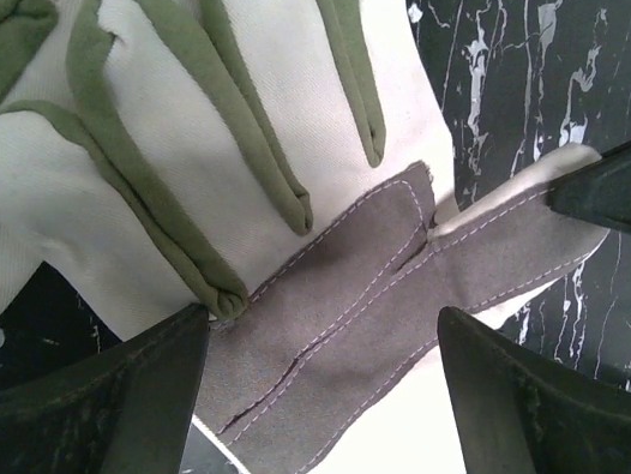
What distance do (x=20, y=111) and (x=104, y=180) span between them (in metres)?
0.02

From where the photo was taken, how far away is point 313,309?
16.6cm

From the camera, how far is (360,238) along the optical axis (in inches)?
6.69

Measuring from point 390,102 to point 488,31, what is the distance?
0.228 ft

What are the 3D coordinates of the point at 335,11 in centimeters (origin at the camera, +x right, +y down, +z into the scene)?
(0.6, -6.6, 14.1)

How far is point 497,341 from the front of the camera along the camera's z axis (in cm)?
10.8

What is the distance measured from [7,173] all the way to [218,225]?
52 millimetres

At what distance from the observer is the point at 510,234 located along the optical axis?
18.4 cm

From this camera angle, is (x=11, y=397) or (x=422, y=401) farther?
(x=422, y=401)

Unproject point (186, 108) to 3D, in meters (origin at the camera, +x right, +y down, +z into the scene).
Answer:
(-0.033, -0.033, 0.123)

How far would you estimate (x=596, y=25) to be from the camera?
0.765 ft

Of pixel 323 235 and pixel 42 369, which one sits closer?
pixel 42 369

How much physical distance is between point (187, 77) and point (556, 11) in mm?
182

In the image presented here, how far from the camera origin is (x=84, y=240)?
0.12m

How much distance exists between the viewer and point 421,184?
7.05 inches

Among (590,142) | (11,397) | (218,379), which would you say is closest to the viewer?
(11,397)

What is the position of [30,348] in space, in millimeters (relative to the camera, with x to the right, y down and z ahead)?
(-79, 31, 129)

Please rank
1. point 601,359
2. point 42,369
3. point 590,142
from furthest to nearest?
point 601,359 → point 590,142 → point 42,369

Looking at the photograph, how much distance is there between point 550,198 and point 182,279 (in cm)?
14.0

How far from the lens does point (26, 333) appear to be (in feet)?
0.42

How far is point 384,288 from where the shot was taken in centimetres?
18.3

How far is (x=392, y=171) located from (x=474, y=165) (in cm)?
5.6

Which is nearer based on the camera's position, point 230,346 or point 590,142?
point 230,346
